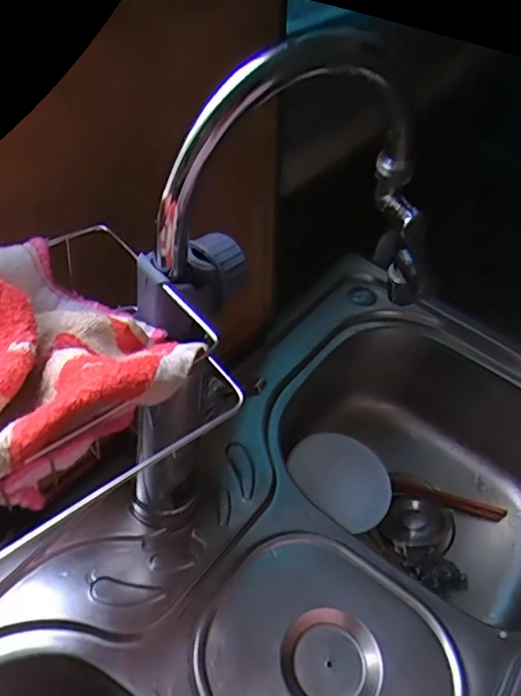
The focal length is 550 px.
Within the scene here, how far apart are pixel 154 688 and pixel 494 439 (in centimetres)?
45.9

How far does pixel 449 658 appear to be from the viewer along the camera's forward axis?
42.0cm

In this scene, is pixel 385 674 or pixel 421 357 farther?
pixel 421 357

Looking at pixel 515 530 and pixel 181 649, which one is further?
pixel 515 530

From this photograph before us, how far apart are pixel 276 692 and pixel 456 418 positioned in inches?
15.68

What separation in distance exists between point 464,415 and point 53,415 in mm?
572

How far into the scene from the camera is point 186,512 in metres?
0.46

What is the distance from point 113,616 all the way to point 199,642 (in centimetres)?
6.7

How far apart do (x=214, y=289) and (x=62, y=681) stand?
38.5 centimetres

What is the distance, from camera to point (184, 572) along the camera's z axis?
435 mm

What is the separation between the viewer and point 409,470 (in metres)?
0.71

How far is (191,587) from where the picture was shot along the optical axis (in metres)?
0.43

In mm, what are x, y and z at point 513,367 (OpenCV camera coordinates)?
(287, 22, 627)

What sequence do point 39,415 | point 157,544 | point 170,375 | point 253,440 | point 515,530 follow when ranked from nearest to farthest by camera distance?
point 39,415 < point 170,375 < point 157,544 < point 253,440 < point 515,530

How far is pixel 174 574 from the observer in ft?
1.42

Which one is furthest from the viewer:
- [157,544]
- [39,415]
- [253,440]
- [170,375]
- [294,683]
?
[253,440]

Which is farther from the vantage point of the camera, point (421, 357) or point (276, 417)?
point (421, 357)

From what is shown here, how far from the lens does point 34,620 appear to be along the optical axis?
1.310ft

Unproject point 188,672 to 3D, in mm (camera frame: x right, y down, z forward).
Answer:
(-52, 232, 396)

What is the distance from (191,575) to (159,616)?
0.121ft

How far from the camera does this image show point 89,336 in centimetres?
25.1

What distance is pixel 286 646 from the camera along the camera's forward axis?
416 millimetres

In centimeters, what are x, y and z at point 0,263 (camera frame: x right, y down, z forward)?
(-12.5, -4.0, 26.5)
